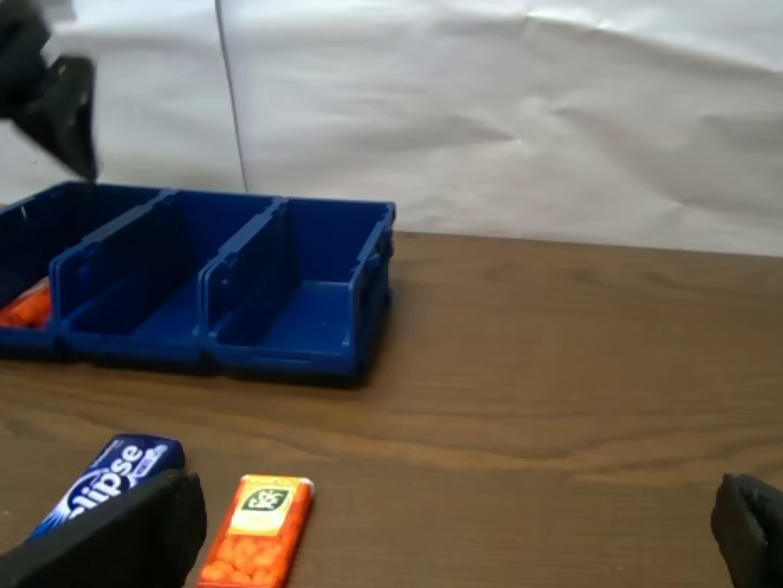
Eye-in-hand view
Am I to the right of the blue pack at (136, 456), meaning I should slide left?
yep

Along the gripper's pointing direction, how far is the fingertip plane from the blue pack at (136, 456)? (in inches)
It's 5.5 inches.

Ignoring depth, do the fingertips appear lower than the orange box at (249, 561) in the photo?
Nope.

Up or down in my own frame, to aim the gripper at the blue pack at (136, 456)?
You'd move down.

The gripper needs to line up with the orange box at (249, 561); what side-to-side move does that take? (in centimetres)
My estimate is 10.0 centimetres left.

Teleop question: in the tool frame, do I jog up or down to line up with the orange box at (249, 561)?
Move down.

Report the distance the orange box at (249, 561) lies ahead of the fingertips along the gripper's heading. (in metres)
0.090 metres.

